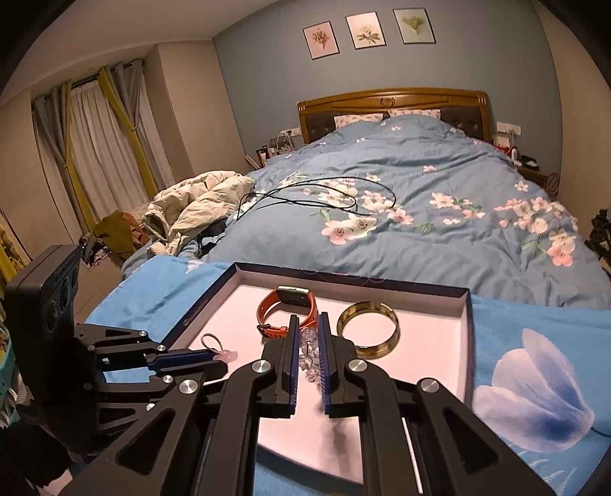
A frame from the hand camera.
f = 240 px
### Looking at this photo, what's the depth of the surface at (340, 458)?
Depth: 130 millimeters.

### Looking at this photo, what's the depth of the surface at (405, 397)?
Depth: 67 millimeters.

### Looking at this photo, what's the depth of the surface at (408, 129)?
Depth: 1301 millimeters.

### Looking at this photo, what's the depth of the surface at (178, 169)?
Depth: 2249 millimeters.

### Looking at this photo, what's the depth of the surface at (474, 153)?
Depth: 873 millimeters.

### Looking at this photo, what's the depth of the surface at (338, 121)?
Depth: 1831 millimeters.

